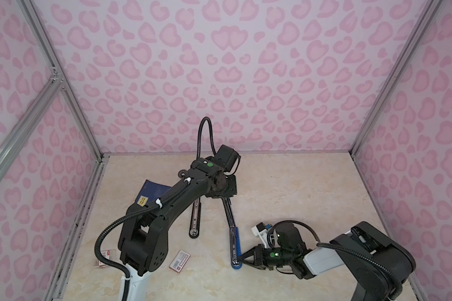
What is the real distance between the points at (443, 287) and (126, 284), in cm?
93.1
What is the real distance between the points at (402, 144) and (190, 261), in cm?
87.3
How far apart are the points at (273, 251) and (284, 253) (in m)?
0.037
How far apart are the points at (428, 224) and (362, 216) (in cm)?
19.9
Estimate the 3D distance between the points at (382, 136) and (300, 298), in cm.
72.8
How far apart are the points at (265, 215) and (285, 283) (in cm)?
25.3
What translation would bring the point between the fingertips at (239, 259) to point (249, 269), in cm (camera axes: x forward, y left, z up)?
-1.4, -3.1, -2.6
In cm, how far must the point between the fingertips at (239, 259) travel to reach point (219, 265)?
7.1
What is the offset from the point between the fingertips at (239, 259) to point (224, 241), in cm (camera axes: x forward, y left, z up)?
6.0, 4.8, 4.6
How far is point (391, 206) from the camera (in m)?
1.042
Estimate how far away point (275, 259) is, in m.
0.816
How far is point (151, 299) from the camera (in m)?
0.832
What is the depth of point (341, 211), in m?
1.039
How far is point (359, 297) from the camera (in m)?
0.579
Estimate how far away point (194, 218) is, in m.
0.985
